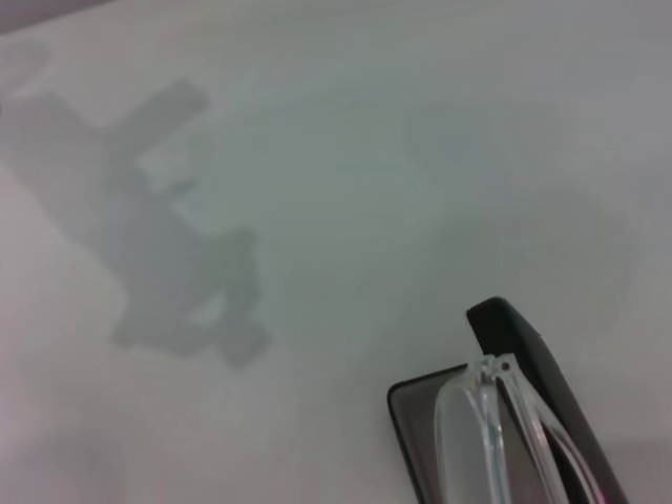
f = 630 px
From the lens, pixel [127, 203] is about 41 centimeters away.
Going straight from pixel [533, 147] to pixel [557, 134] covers 2 centimeters.
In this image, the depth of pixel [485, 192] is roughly 38 centimeters.
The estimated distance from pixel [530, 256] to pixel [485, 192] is 5 centimeters.
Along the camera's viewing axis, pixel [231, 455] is 30 centimeters out.
